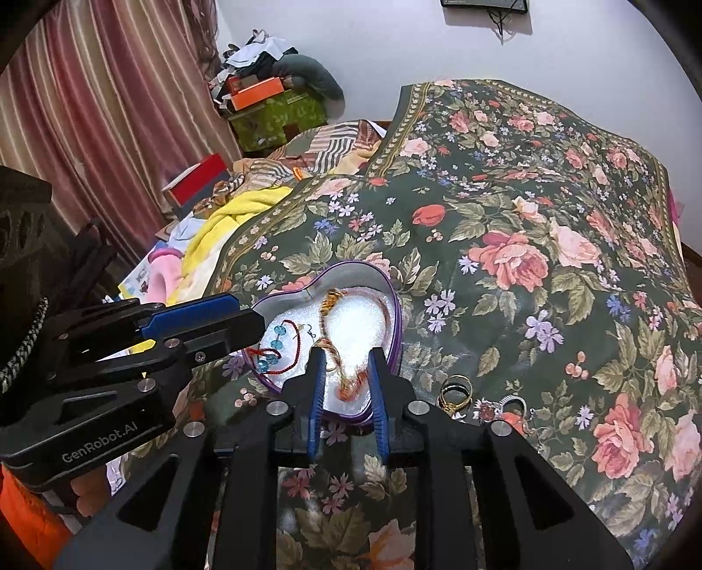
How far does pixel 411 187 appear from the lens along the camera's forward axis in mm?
252

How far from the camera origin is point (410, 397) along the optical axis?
0.09 m

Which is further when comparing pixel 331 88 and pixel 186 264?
pixel 331 88

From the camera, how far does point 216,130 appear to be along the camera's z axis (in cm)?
134.6

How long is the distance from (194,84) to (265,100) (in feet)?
1.89

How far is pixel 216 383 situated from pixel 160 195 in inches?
65.03

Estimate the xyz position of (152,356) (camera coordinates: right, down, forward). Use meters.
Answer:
(-0.071, 0.025, 0.082)

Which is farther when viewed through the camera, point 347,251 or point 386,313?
point 347,251

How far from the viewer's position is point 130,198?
3.741 ft

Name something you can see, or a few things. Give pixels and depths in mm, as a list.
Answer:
- small trinket [511, 406]: 129 mm
- floral bedspread [527, 219]: 185 mm
- heart-shaped purple tin [395, 307]: 155 mm

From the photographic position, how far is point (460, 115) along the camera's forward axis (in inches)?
17.37

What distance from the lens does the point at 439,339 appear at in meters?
0.17

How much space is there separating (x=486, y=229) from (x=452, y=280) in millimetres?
55

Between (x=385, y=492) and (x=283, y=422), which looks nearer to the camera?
(x=283, y=422)

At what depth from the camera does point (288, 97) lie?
3.953 ft

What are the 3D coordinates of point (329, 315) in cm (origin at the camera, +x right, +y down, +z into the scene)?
(-0.8, 1.6, 17.1)

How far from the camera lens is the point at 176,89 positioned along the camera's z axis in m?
1.07

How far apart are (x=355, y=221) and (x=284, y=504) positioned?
235 millimetres
